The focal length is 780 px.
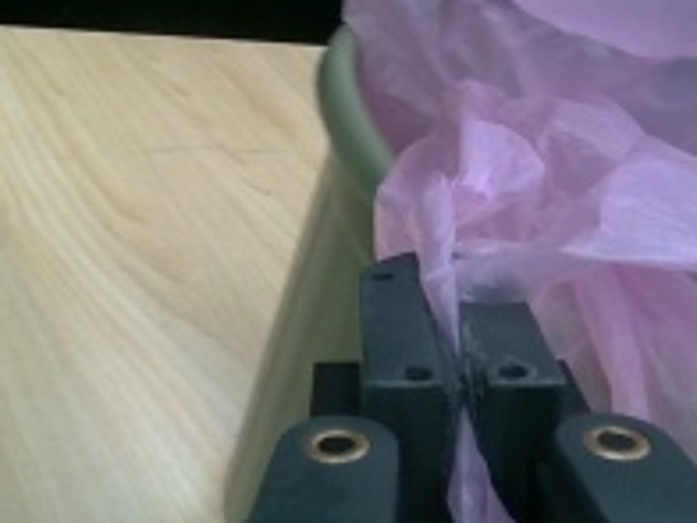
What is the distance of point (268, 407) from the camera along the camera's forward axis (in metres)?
0.272

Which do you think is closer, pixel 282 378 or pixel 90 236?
pixel 282 378

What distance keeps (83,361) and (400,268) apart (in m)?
0.281

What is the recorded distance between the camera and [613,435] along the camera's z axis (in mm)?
72

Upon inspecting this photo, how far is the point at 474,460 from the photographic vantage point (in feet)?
0.269

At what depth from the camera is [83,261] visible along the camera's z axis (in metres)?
0.403

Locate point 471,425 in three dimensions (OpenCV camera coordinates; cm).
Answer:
(1.3, 1.8, 8.3)

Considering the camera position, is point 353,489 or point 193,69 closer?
point 353,489

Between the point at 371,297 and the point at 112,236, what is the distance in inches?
13.97

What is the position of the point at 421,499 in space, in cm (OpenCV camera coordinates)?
(0.8, 2.5, 8.0)

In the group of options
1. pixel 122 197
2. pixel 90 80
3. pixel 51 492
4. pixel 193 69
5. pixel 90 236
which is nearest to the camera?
pixel 51 492

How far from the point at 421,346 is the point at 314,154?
0.497m

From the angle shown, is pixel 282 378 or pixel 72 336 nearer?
pixel 282 378

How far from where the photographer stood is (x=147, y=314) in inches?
15.39

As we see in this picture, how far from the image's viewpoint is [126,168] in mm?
476

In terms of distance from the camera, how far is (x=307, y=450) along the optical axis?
0.070 m

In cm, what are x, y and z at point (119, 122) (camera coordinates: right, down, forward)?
(-15.0, -9.1, 51.0)

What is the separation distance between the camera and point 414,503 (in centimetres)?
8.0

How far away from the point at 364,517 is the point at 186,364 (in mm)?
327

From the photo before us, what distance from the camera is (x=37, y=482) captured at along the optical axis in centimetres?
30.3

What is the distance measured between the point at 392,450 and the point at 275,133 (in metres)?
0.522

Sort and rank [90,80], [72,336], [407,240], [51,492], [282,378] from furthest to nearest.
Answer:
[90,80], [72,336], [51,492], [282,378], [407,240]

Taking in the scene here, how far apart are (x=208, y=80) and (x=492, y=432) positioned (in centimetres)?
55.7
